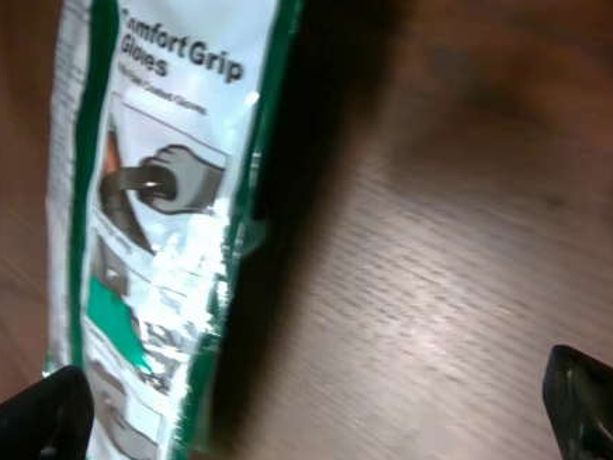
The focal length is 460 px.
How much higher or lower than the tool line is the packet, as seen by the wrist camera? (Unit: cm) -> Up: 6.4 centimeters.
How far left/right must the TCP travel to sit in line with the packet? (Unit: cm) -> Left: 3.5 centimeters.
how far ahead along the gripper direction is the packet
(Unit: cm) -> 5.5 centimeters.
